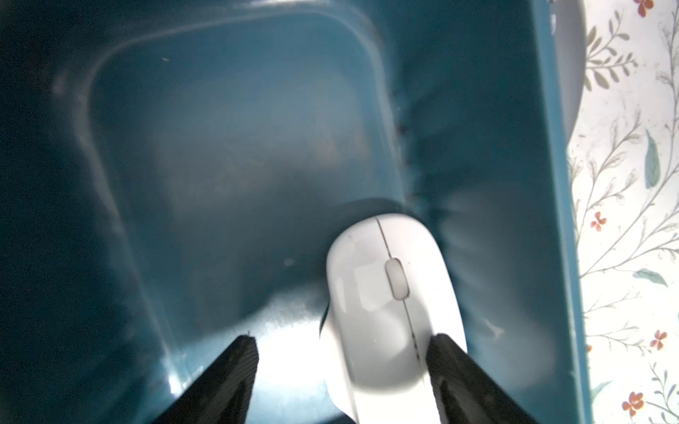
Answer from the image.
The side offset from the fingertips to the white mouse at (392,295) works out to 0.022 metres right.
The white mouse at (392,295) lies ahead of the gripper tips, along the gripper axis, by 0.007 metres.
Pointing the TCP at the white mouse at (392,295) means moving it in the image up.
